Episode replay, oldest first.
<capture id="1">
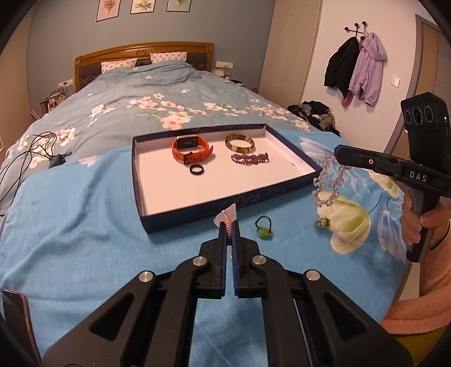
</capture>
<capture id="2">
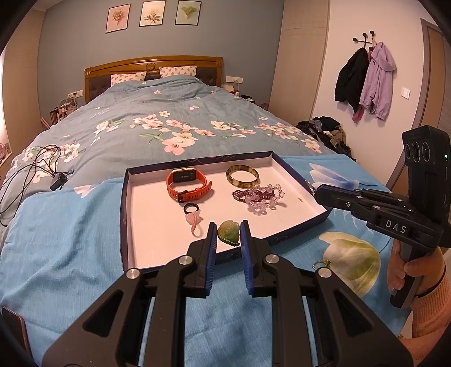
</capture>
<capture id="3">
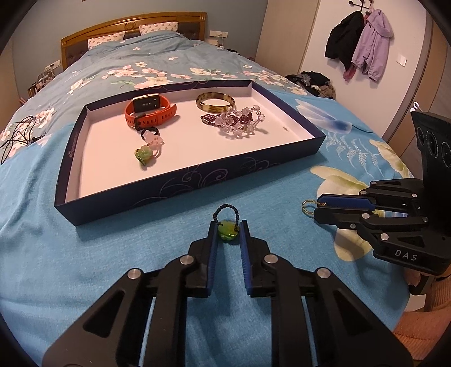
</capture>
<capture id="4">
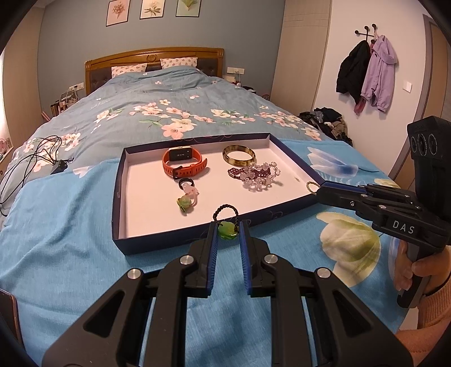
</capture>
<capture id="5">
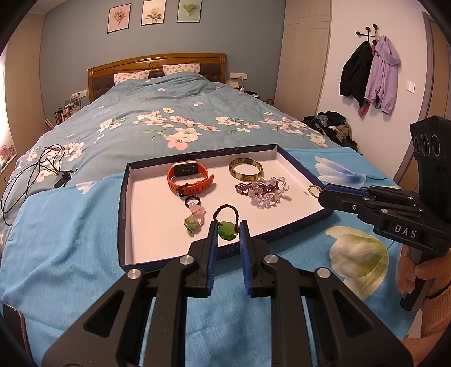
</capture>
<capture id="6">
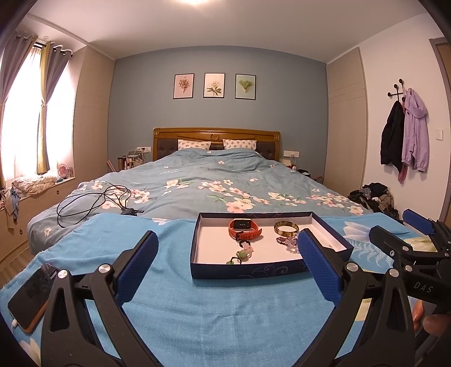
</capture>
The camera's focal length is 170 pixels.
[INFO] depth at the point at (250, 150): 214.5 cm
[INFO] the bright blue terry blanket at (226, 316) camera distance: 16.8 cm
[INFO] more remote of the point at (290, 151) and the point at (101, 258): the point at (290, 151)
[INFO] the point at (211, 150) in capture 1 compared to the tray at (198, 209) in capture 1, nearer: the tray at (198, 209) in capture 1
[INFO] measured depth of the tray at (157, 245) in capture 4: 16.1 cm
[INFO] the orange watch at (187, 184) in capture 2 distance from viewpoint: 29.4 cm
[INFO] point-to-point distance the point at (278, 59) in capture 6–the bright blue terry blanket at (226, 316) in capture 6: 294.7 cm
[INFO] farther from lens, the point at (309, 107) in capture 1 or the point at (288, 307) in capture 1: the point at (309, 107) in capture 1
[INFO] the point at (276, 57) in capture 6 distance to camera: 211.3 cm
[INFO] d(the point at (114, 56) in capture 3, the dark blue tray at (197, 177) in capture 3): 130.0 cm
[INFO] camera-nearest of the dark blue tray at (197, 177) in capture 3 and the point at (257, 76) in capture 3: the dark blue tray at (197, 177) in capture 3
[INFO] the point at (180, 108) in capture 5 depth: 88.3 cm
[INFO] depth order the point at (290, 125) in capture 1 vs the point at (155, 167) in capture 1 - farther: the point at (290, 125) in capture 1
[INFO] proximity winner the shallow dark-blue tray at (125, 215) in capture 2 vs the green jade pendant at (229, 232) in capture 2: the green jade pendant
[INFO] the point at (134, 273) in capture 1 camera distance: 13.9 cm
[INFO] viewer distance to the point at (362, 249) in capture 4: 18.2 cm
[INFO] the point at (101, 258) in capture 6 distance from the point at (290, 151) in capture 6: 259.3 cm
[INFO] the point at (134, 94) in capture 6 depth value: 220.2 cm
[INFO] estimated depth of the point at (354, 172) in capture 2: 41.3 cm
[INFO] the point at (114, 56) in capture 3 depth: 76.0 cm
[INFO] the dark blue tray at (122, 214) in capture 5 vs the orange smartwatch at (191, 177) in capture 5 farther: the orange smartwatch
